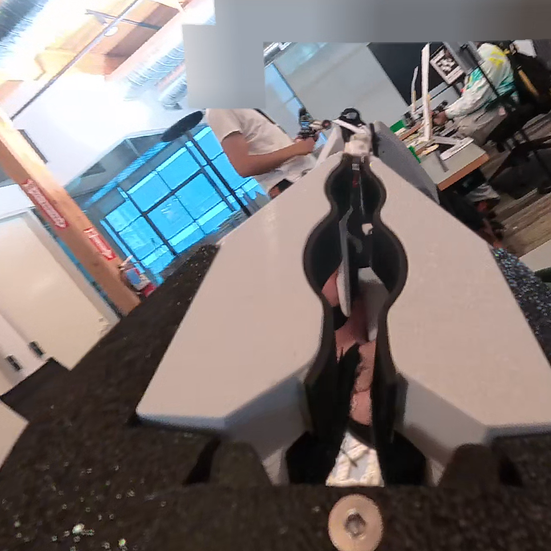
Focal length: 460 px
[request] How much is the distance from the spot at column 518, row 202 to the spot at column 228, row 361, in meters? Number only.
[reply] 3.263
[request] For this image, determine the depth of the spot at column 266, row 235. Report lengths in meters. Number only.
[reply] 0.099
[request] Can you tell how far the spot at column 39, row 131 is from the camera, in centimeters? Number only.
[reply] 517.3
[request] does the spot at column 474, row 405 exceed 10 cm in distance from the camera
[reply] Nope.
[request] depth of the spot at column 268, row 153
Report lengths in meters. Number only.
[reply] 2.154
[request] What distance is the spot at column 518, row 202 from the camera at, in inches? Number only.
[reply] 111.8
